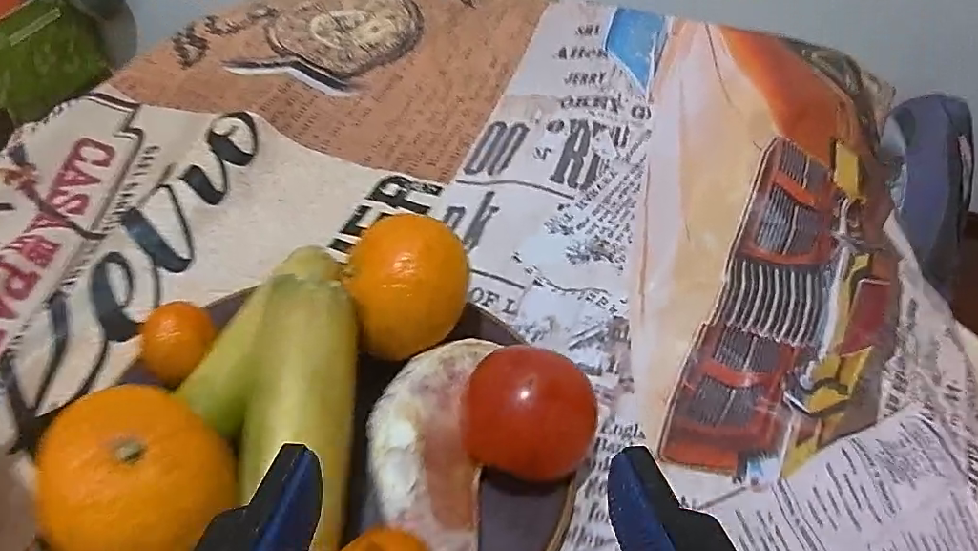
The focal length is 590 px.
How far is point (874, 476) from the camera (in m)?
0.197
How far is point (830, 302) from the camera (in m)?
0.265
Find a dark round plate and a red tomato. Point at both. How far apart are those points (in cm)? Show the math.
Dark round plate: at (518, 541), depth ~ 18.8 cm
Red tomato: at (529, 413), depth ~ 19.2 cm
Gap across the image ~ 4.4 cm
Depth gap = 19.2 - 18.8 = 0.4 cm
Straight-line distance = sqrt(gap across the image**2 + depth gap**2) = sqrt(4.4**2 + 0.4**2) = 4.4 cm
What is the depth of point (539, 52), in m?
0.434
